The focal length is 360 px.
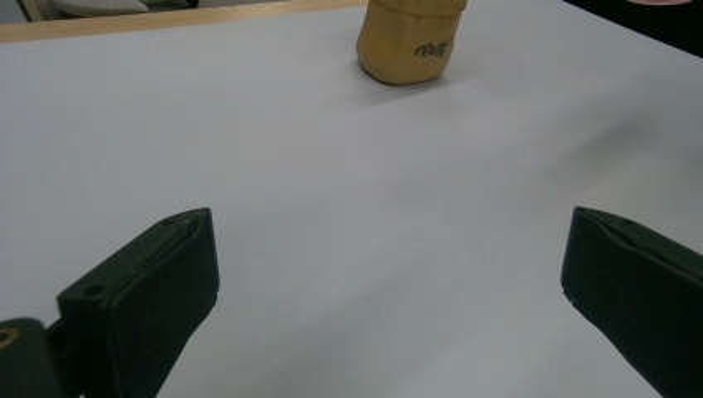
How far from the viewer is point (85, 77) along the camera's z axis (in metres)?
0.267

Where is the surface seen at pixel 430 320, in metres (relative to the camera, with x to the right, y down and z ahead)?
(0.036, 0.056, 0.166)

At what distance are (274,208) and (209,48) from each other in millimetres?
202

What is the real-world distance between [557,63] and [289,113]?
31.5cm

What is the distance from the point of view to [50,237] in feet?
0.562

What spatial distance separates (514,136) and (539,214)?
83 millimetres

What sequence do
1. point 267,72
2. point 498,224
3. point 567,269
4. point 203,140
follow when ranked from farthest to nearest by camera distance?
point 267,72 → point 203,140 → point 498,224 → point 567,269

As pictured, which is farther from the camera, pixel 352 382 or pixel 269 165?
pixel 269 165

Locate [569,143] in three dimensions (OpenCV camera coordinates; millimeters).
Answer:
(174, -45, 285)

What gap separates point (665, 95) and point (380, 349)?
0.419 m

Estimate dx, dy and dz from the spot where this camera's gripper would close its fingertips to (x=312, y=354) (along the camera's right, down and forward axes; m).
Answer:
(-0.026, 0.057, 0.036)

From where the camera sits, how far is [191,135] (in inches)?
9.31

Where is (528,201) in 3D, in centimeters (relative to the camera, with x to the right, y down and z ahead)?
(11.4, 0.1, 23.2)

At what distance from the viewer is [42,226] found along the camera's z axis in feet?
0.574

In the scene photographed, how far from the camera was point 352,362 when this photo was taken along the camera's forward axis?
14.9cm

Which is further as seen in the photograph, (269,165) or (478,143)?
(478,143)

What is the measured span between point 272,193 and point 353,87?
5.56 inches

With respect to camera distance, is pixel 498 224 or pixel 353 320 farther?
pixel 498 224

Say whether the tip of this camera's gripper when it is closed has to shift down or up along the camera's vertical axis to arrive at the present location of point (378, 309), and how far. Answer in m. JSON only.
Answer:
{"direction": "down", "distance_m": 0.044}

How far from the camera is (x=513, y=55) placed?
0.395m

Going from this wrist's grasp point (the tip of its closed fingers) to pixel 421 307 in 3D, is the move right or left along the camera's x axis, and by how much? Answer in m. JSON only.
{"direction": "right", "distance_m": 0.024}

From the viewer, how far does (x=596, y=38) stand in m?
0.470

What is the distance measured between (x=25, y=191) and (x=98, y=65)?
14.0cm

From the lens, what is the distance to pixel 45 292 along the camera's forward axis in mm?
153

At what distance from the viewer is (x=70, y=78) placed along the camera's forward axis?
10.38 inches

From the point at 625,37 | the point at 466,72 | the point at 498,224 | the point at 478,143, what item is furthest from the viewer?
the point at 625,37

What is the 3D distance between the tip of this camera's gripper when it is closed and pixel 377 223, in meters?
0.090
